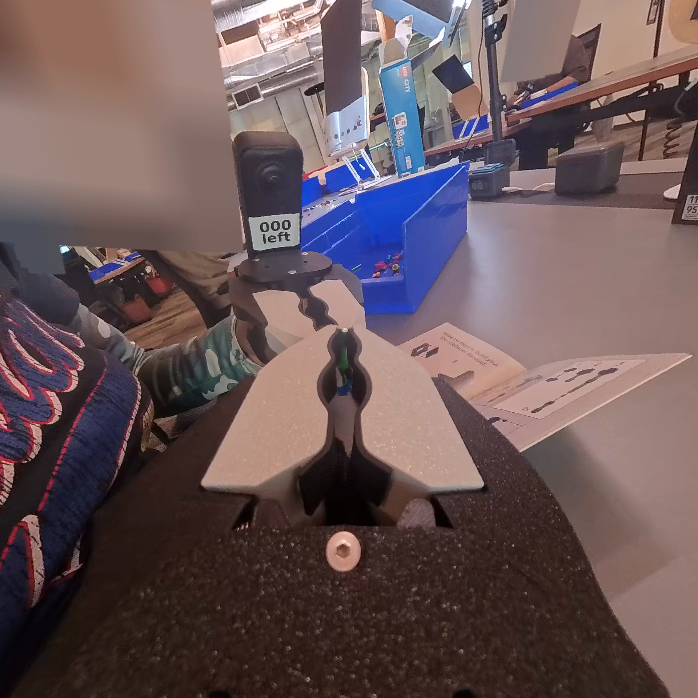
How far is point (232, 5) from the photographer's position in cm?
326.9

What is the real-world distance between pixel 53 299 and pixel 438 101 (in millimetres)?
6464

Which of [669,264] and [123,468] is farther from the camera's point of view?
[669,264]

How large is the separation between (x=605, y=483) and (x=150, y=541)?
0.628 ft

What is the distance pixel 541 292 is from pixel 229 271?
687 millimetres

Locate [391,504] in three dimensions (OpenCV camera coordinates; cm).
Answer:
(1.0, 3.8, 7.1)

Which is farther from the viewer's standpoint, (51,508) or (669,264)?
(669,264)

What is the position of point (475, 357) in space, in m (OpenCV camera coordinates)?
(0.105, 0.007, 0.244)

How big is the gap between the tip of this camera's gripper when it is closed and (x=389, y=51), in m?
0.86

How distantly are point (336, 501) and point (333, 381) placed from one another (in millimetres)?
114

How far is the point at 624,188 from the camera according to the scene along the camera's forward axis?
0.43m

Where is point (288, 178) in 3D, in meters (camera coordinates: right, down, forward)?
(-0.042, -0.118, 0.203)

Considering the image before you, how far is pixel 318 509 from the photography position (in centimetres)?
18.3

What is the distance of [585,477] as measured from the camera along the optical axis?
15.2 cm

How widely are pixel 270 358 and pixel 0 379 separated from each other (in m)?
0.15

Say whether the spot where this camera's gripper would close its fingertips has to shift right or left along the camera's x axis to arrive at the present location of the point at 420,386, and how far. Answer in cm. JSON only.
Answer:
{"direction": "right", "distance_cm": 2.4}

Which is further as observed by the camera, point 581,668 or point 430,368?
point 430,368

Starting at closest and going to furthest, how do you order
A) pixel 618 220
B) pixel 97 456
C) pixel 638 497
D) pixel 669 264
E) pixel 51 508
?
pixel 638 497 < pixel 51 508 < pixel 97 456 < pixel 669 264 < pixel 618 220

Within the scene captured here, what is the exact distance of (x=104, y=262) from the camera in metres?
4.13

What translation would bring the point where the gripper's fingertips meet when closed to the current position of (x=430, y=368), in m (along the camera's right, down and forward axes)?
(0.071, 0.024, 0.106)

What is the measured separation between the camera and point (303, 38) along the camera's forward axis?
15.548 ft

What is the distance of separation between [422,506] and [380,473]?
0.040 ft

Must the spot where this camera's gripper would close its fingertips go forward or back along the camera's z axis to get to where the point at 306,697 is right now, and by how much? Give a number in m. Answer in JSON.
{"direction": "back", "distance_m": 0.108}

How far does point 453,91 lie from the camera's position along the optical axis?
7.712 feet

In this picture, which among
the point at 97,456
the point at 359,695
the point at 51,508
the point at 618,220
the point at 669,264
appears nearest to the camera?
the point at 359,695

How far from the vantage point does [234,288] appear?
20.1 cm

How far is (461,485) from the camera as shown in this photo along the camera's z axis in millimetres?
65
